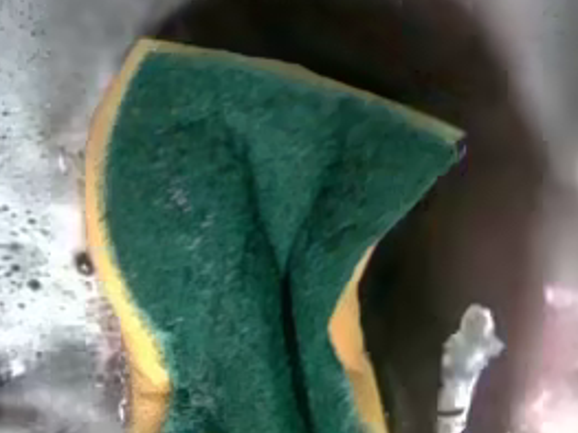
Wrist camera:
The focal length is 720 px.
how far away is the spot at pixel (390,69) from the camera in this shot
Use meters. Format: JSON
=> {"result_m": 0.160}
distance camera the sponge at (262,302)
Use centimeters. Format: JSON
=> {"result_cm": 11.5}
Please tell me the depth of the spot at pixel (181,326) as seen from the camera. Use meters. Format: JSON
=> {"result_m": 0.114}
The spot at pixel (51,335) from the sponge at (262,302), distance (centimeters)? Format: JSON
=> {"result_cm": 6.7}
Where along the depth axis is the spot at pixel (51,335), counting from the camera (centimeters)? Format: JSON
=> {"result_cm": 15.8}
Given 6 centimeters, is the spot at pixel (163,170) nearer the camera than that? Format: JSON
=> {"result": false}
